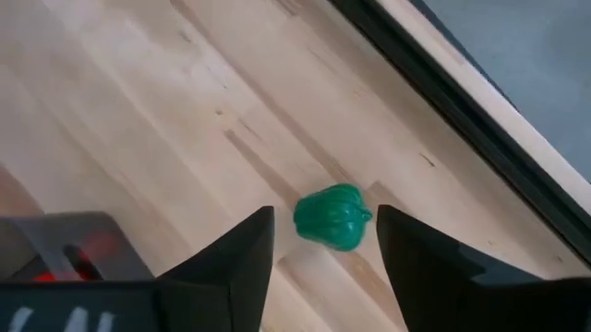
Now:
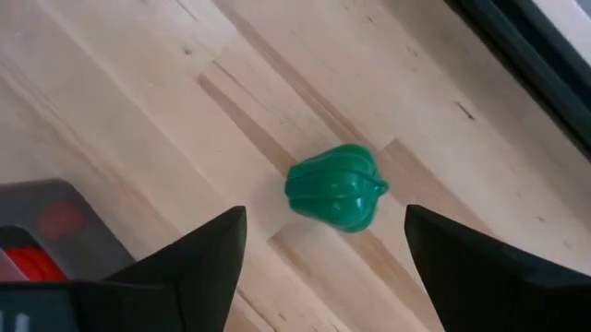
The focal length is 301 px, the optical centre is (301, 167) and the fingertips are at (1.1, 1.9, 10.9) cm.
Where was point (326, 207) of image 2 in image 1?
[325, 230]
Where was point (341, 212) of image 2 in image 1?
[336, 234]
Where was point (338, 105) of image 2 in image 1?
[334, 155]
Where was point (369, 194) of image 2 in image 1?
[358, 219]
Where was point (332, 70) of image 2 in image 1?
[330, 129]
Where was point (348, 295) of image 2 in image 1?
[341, 311]
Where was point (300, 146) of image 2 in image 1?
[305, 185]
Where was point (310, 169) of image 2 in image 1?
[313, 200]
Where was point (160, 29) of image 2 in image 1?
[198, 96]
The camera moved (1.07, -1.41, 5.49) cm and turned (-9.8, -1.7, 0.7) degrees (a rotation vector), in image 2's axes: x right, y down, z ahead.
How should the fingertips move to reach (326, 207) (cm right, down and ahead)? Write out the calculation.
Match in image 1: (325, 230)
Lens distortion: small
With the camera's turn undone = (325, 230) rotated by (9.8, 1.7, -0.7) degrees = (334, 177)
Shift in y = 177 − 207 = -30 px
Pixels from centre = 177 − 167 = 10 px
Depth = (focal length × move down − pixels from centre × move ahead) / shift = (301 × (-1.41) − 10 × 5.49) / (-30) = (-424.41 − 54.9) / (-30) = -479.31 / (-30) = 16.0 cm
Right of the camera = (x − centre x) × depth / focal length = (326 − 301) × 16.0 / 301 = 1.3 cm
Down from the camera = (y − centre y) × depth / focal length = (207 − 167) × 16.0 / 301 = 2.1 cm
From the fingertips = (right, down, depth) − fingertips = (1.3, 2.1, 16.0) − (1.1, 1.9, 10.9) = (0.2, 0.2, 5.1) cm
Between the fingers? no
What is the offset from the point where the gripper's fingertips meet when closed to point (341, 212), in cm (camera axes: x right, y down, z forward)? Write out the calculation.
Match in image 1: (336, 234)
Lens distortion: small
With the camera's turn undone = (336, 234) rotated by (9.8, 1.7, -0.7) degrees = (345, 181)
Shift in y = 181 − 212 = -31 px
Pixels from centre = 181 − 167 = 14 px
Depth = (focal length × move down − pixels from centre × move ahead) / shift = (301 × (-1.41) − 14 × 5.49) / (-31) = (-424.41 − 76.86) / (-31) = -501.27 / (-31) = 16.2 cm
Right of the camera = (x − centre x) × depth / focal length = (341 − 301) × 16.2 / 301 = 2.2 cm
Down from the camera = (y − centre y) × depth / focal length = (212 − 167) × 16.2 / 301 = 2.4 cm
From the fingertips = (right, down, depth) − fingertips = (2.2, 2.4, 16.2) − (1.1, 1.9, 10.9) = (1.1, 0.5, 5.3) cm
Between the fingers? no
